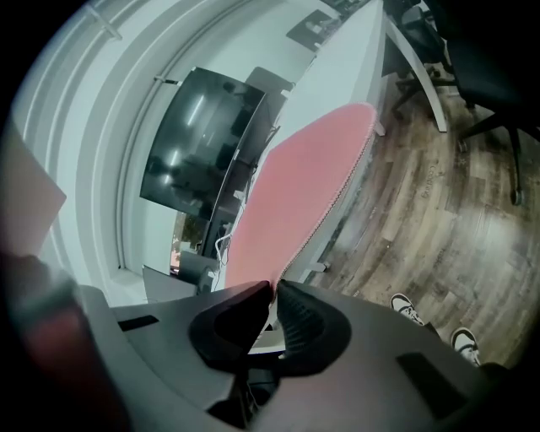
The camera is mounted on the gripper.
**How far away does pixel <358, 282> sit from the point where this was shot? (in mm)**
672 mm

**what depth is pixel <227, 177> at
(in mm)**
507 mm

**pixel <377, 191> or pixel <261, 137> nearer to camera**
pixel <261, 137>

**How much distance separates the camera from pixel <386, 253>? (in mm)**
582 mm

**What distance is pixel <224, 122> from the camera at? (in mm)**
431 mm

**Guess how far pixel <266, 148> is from the lens. (in mm)**
512 mm

